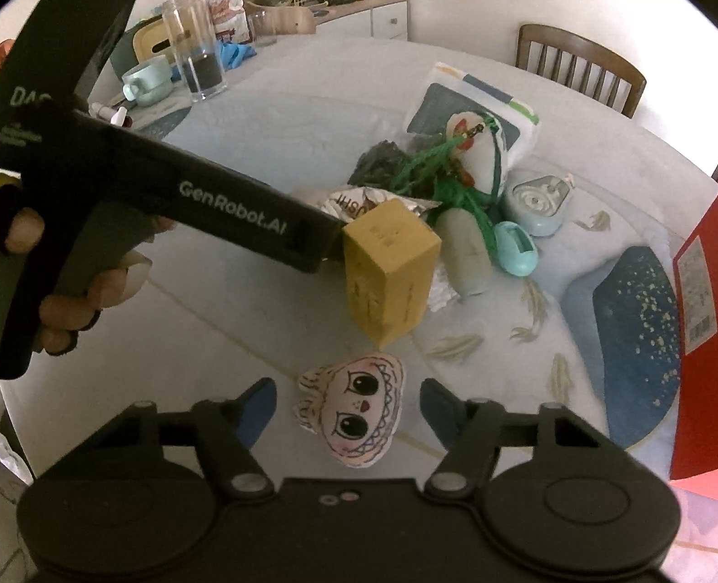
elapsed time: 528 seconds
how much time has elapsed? 528 seconds
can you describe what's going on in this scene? a black gripper is pointed at a table with a cartoon face cutout and a yellow box in front of it. behind them is a small pile of odds and ends, and a hand on the left is holding another black device. there's also a red object at the right edge and a wooden chair in the background.
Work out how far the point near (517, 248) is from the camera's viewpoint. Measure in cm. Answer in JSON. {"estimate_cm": 19.6}
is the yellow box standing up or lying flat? it's standing upright on the table.
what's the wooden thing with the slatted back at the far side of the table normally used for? it's a chair, so it's normally used for sitting on.
